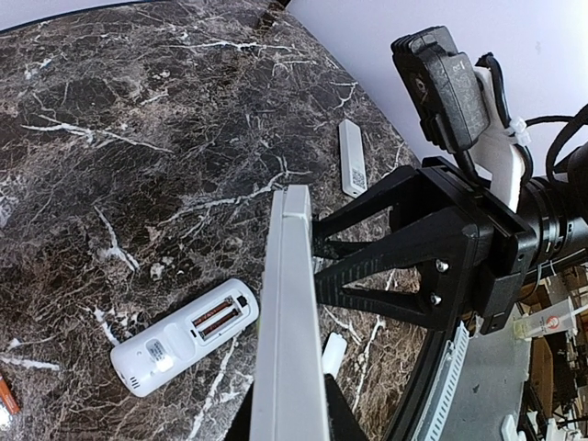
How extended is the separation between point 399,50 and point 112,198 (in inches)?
10.33

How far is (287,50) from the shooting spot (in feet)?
1.812

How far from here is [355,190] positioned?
1.486ft

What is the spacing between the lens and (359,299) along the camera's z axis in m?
0.149

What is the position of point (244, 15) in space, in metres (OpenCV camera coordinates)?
(-0.082, -0.410, 0.531)

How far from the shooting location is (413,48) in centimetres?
10.9

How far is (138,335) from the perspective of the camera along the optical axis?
22.1 centimetres

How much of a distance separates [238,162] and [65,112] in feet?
0.689

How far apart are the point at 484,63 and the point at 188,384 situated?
0.298 meters

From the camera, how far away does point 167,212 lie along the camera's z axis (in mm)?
293

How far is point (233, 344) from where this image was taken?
27.7 cm

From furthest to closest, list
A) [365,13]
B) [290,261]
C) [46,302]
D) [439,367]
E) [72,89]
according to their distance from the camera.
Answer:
[365,13] → [439,367] → [72,89] → [46,302] → [290,261]

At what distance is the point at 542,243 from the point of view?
0.136 metres

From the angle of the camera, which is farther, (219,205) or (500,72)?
(219,205)

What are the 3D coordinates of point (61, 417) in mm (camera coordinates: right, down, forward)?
(-172, 150, 166)

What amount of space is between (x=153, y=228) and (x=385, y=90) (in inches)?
25.99

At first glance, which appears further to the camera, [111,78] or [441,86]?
[111,78]
